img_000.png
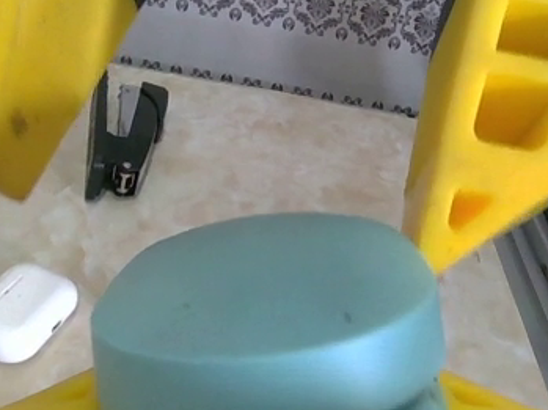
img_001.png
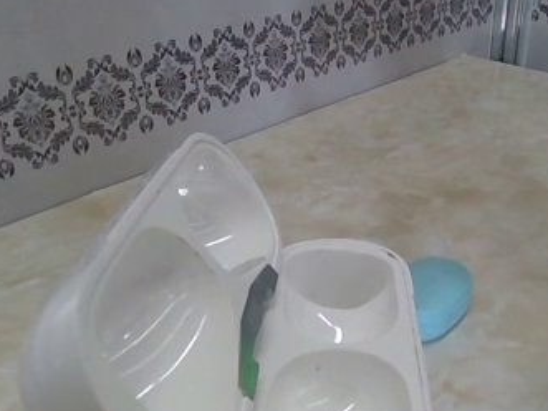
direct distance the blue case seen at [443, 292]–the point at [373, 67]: 42.6 cm
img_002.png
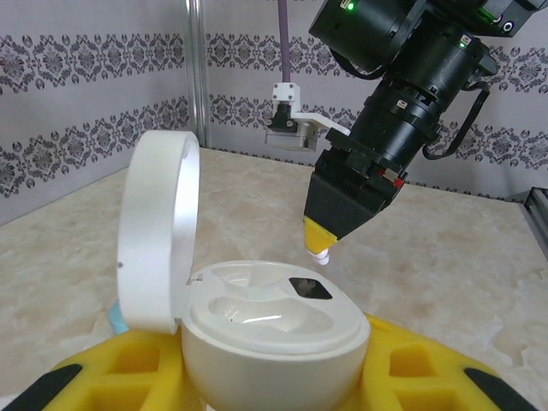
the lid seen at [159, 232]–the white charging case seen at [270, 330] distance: 2.6 cm
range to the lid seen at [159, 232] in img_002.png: 5.6 cm
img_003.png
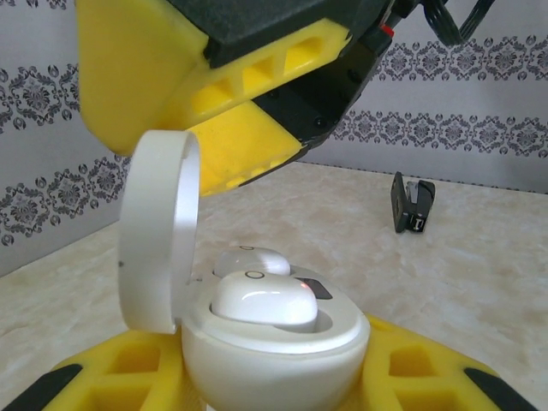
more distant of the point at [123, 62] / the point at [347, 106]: the point at [347, 106]
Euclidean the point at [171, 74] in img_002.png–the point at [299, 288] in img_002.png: 76.0 cm
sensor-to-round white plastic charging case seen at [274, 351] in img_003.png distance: 5.4 cm
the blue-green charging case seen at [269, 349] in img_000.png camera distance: 5.6 cm
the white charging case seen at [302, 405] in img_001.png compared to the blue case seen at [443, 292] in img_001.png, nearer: the white charging case
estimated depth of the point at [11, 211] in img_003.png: 41.7 cm
